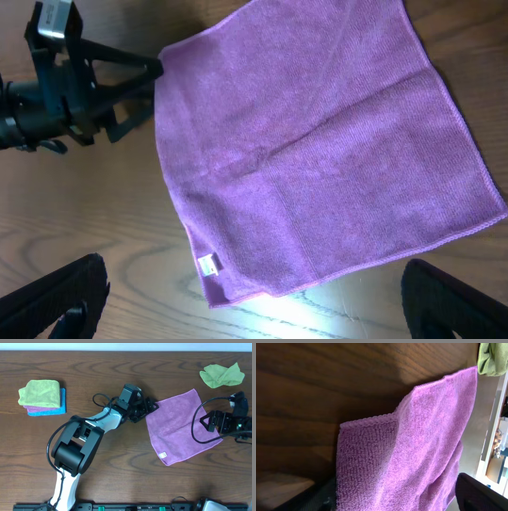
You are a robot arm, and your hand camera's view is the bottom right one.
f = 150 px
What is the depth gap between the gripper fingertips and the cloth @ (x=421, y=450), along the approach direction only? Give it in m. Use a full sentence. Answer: Measured along the approach axis, the fingertips are short of the cloth @ (x=421, y=450) by 0.073 m.
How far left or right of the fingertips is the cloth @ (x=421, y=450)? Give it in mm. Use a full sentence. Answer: The left/right gap between the gripper fingers and the cloth @ (x=421, y=450) measures 32 mm to the right.
